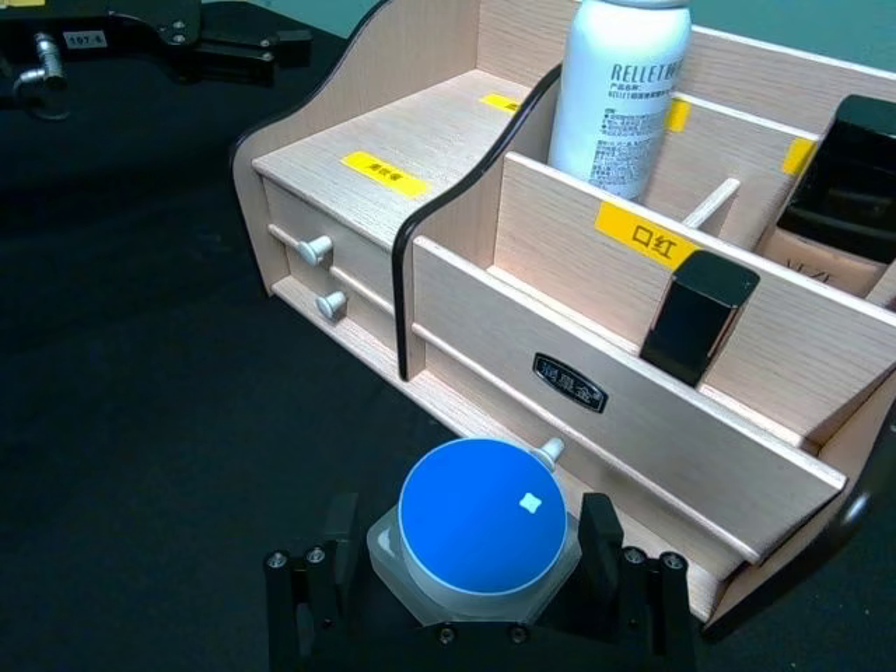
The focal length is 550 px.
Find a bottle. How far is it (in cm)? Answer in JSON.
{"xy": [626, 45], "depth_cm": 18.9}
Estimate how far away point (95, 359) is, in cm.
28.8
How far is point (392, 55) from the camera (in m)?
0.303
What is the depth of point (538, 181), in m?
0.230
